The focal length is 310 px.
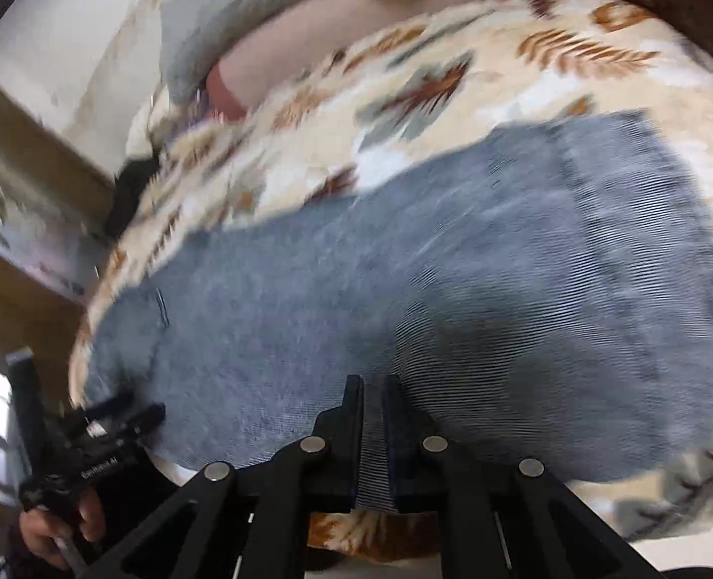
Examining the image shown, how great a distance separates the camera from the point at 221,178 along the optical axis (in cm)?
43.5

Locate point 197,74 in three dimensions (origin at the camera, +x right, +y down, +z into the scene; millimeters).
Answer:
(-415, -557, 575)

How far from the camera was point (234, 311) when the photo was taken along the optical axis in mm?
217

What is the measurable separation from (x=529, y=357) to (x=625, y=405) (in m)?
0.047

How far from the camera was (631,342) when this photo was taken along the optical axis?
0.082 metres

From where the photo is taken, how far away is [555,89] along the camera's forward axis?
0.169 m

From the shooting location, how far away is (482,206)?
0.458 feet

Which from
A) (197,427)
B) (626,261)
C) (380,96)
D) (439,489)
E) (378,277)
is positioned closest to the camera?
(439,489)

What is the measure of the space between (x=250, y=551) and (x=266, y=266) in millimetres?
198

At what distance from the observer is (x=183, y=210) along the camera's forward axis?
1.547 ft

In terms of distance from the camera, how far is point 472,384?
0.379 ft

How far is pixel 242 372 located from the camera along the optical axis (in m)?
0.186

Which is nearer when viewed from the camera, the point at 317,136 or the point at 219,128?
the point at 317,136

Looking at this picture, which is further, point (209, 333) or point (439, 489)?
point (209, 333)

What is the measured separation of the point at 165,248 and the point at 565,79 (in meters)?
0.565

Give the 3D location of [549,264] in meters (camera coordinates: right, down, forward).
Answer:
(0.080, -0.011, 0.112)

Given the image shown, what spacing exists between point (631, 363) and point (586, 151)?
104mm

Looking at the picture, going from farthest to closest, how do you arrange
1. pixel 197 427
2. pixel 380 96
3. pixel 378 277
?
pixel 380 96
pixel 197 427
pixel 378 277

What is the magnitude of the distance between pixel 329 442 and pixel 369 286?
9.5 cm

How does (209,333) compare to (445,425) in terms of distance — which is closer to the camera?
(445,425)

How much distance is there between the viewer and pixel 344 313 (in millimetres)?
163

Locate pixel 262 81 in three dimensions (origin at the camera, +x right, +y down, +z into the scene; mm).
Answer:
(-226, -489, 582)

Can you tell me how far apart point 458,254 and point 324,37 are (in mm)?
631
